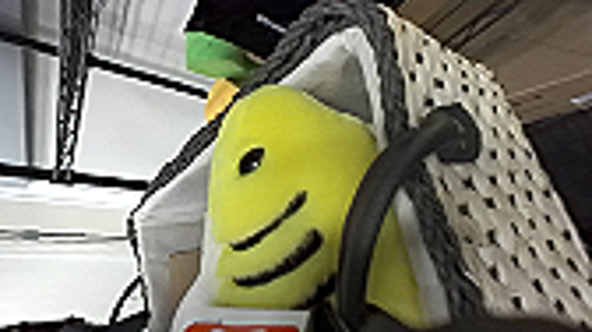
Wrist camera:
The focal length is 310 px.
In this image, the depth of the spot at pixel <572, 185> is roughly 693 mm.
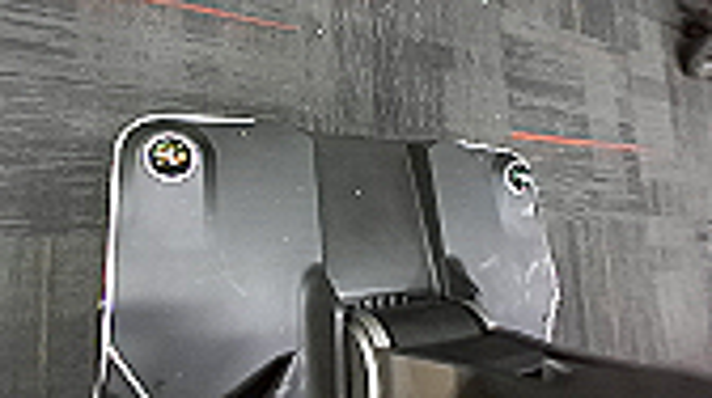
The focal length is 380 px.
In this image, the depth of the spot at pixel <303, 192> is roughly 501 mm.
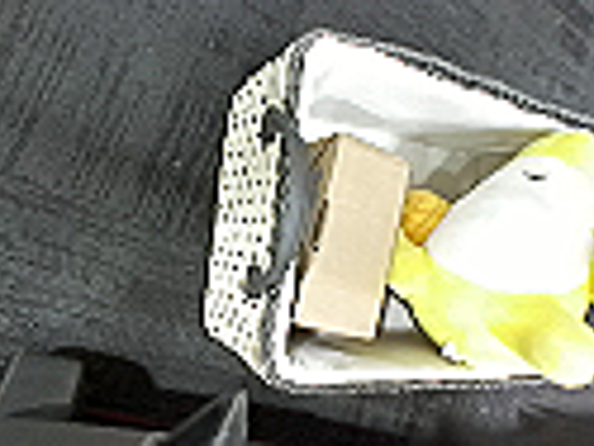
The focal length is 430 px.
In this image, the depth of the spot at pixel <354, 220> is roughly 363 mm.
